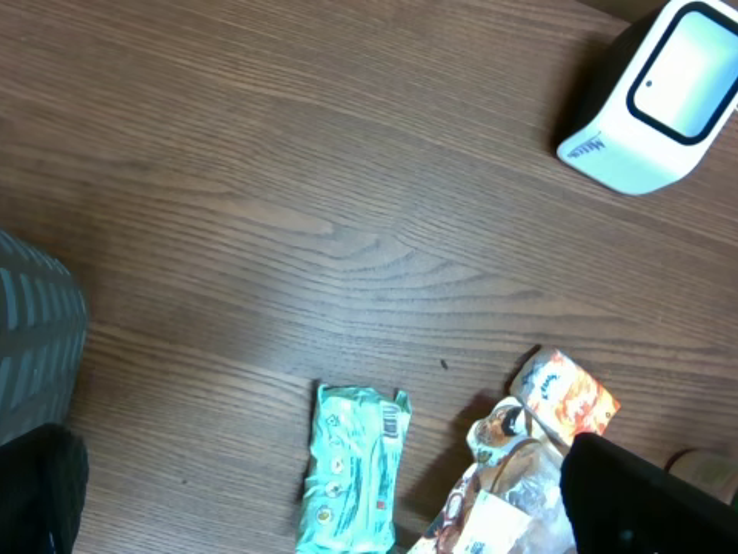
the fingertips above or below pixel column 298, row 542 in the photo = above
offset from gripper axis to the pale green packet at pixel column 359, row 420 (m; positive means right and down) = (+0.030, +0.184)
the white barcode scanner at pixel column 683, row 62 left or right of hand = right
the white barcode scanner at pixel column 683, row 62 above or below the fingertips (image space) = above
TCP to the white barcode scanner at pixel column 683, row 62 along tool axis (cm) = 32.1
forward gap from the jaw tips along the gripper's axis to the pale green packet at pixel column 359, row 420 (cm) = 21.4
